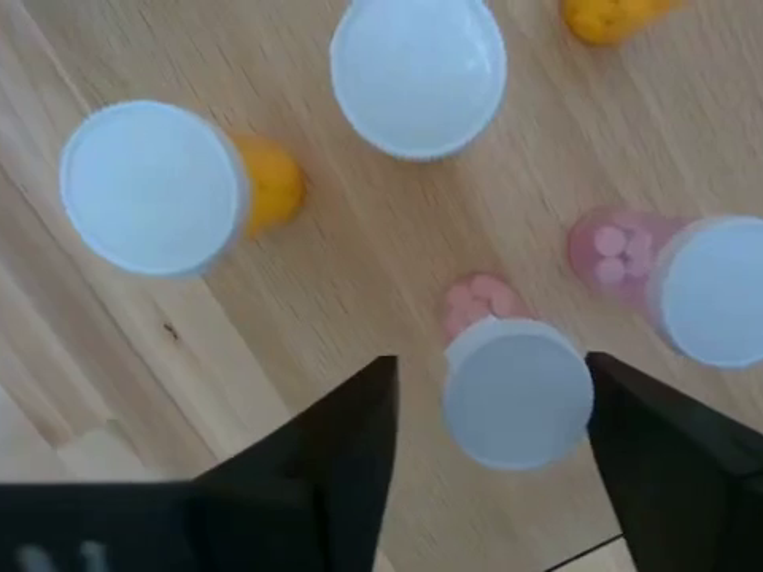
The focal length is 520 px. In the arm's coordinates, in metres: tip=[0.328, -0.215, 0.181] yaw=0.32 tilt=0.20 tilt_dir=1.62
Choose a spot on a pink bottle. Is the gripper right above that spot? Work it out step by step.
Pink bottle: at (517, 394)
Where the gripper would land: (495, 375)
Error right in the picture: about 0.001 m
Error up in the picture: about 0.004 m
Picture right, in the arm's axes = (cos(yaw), sin(yaw)) = (cos(0.32), sin(0.32)) = (0.949, 0.315)
Picture up, in the arm's axes = (-sin(yaw), cos(yaw)) = (-0.315, 0.949)
Move = error right * picture right + error up * picture up = 0.001 * (0.949, 0.315) + 0.004 * (-0.315, 0.949) = (0.000, 0.004) m
New position = tip + move = (0.328, -0.215) + (0.000, 0.004) = (0.328, -0.211) m
Distance to move = sqrt(0.000^2 + 0.004^2) = 0.004 m
Lined up (within 0.02 m)? 0.004 < 0.02, so yes
